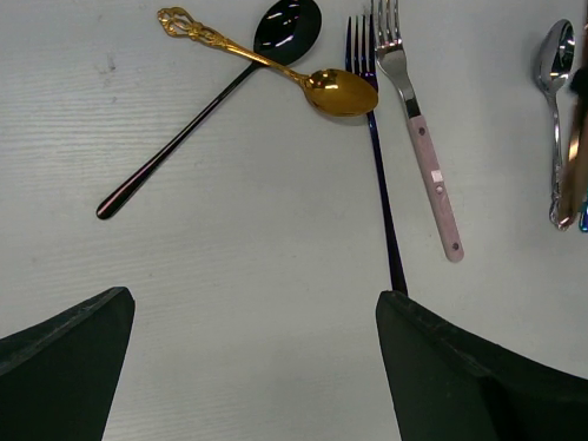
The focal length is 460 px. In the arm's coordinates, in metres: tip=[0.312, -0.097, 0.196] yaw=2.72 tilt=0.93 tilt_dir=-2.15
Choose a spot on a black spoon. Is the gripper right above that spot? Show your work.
Black spoon: at (289, 27)
Where the gripper would land: (210, 278)
Error right in the image ~ 0.049 m
Error up in the image ~ 0.171 m
Image right, in the arm's axes = (cos(yaw), sin(yaw)) = (cos(2.72), sin(2.72)) = (-0.912, 0.409)
Image up, in the arm's axes = (-sin(yaw), cos(yaw)) = (-0.409, -0.912)
Move = error right * image right + error up * image up = 0.049 * (-0.912, 0.409) + 0.171 * (-0.409, -0.912) = (-0.115, -0.136) m
Target = tip + move = (0.312, -0.097) + (-0.115, -0.136) = (0.197, -0.233) m
Length of the move = sqrt((-0.115)**2 + (-0.136)**2) = 0.178 m
Lined up (within 0.02 m)? 0.178 >= 0.02, so no
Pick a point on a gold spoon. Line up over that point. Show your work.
Gold spoon: at (341, 90)
Where the gripper would land: (210, 278)
Error right in the image ~ 0.087 m
Error up in the image ~ 0.132 m
Image right, in the arm's axes = (cos(yaw), sin(yaw)) = (cos(2.72), sin(2.72)) = (-0.912, 0.409)
Image up, in the arm's axes = (-sin(yaw), cos(yaw)) = (-0.409, -0.912)
Move = error right * image right + error up * image up = 0.087 * (-0.912, 0.409) + 0.132 * (-0.409, -0.912) = (-0.133, -0.085) m
Target = tip + move = (0.312, -0.097) + (-0.133, -0.085) = (0.179, -0.182) m
Length of the move = sqrt((-0.133)**2 + (-0.085)**2) = 0.158 m
Lined up before the move (within 0.02 m)? 0.158 >= 0.02, so no
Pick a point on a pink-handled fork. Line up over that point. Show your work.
Pink-handled fork: at (423, 151)
Where the gripper would land: (210, 278)
Error right in the image ~ 0.157 m
Error up in the image ~ 0.095 m
Image right, in the arm's axes = (cos(yaw), sin(yaw)) = (cos(2.72), sin(2.72)) = (-0.912, 0.409)
Image up, in the arm's axes = (-sin(yaw), cos(yaw)) = (-0.409, -0.912)
Move = error right * image right + error up * image up = 0.157 * (-0.912, 0.409) + 0.095 * (-0.409, -0.912) = (-0.182, -0.022) m
Target = tip + move = (0.312, -0.097) + (-0.182, -0.022) = (0.130, -0.119) m
Length of the move = sqrt((-0.182)**2 + (-0.022)**2) = 0.183 m
Lined up before the move (within 0.02 m)? 0.183 >= 0.02, so no
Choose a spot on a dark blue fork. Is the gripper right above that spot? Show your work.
Dark blue fork: at (376, 158)
Where the gripper would land: (210, 278)
Error right in the image ~ 0.121 m
Error up in the image ~ 0.088 m
Image right, in the arm's axes = (cos(yaw), sin(yaw)) = (cos(2.72), sin(2.72)) = (-0.912, 0.409)
Image up, in the arm's axes = (-sin(yaw), cos(yaw)) = (-0.409, -0.912)
Move = error right * image right + error up * image up = 0.121 * (-0.912, 0.409) + 0.088 * (-0.409, -0.912) = (-0.146, -0.031) m
Target = tip + move = (0.312, -0.097) + (-0.146, -0.031) = (0.166, -0.128) m
Length of the move = sqrt((-0.146)**2 + (-0.031)**2) = 0.149 m
Lined up (within 0.02 m)? 0.149 >= 0.02, so no
